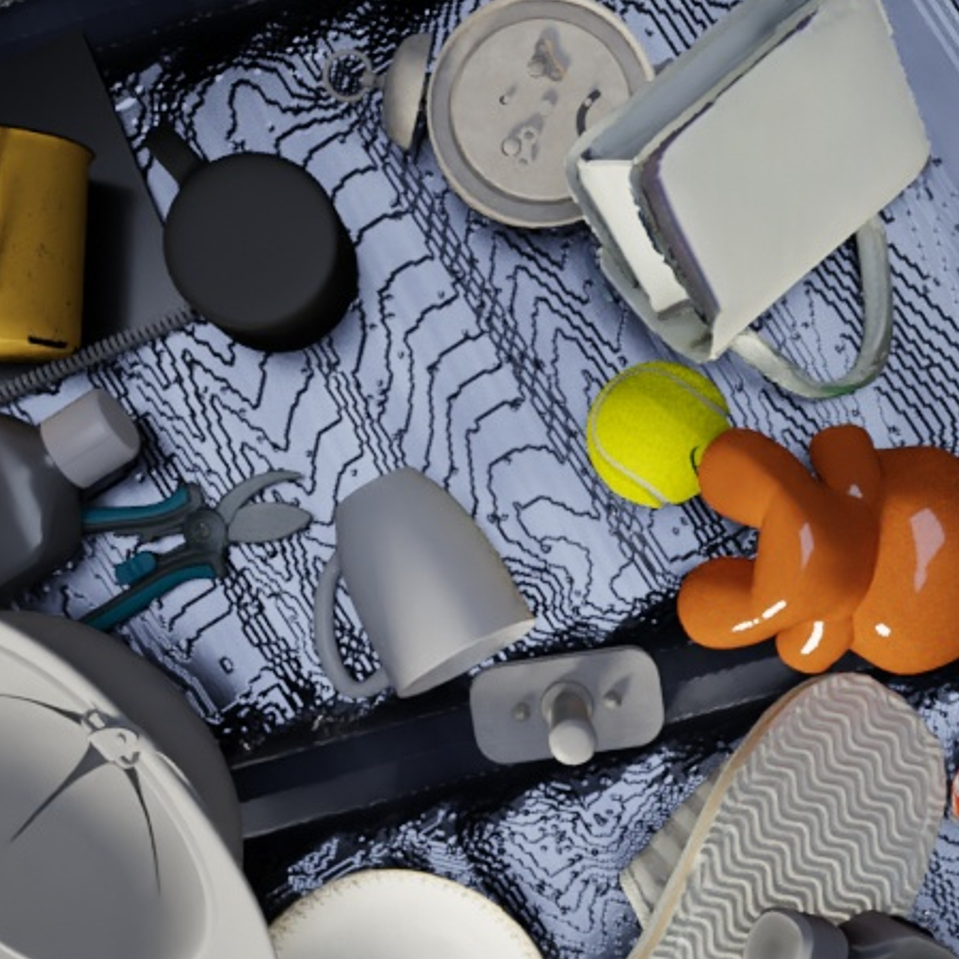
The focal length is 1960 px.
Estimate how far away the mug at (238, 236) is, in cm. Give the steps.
Opposite edges: (260, 152), (260, 350)
Physical span ≈ 9.0 cm
Span in pixels = 350 - 152 = 198 px
Depth = focal length * physical span / span in pixels = 1960 * 9.0 / 198 = 89.1 cm
